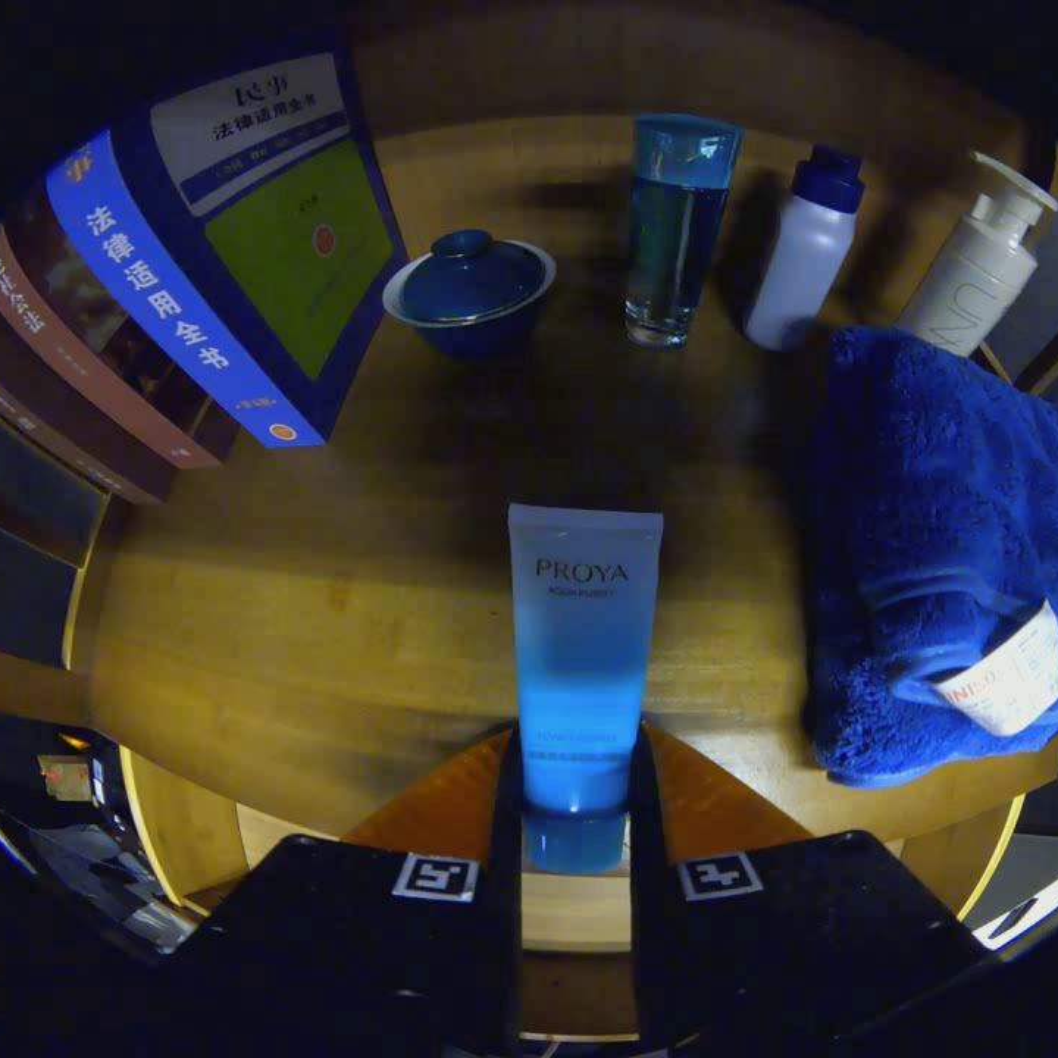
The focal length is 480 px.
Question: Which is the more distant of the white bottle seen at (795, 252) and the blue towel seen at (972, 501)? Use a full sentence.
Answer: Of the white bottle seen at (795, 252) and the blue towel seen at (972, 501), the one sitting further away is the white bottle.

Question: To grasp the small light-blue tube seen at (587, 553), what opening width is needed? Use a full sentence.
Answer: To grasp the small light-blue tube seen at (587, 553), the gripper must open about 1.3 in.

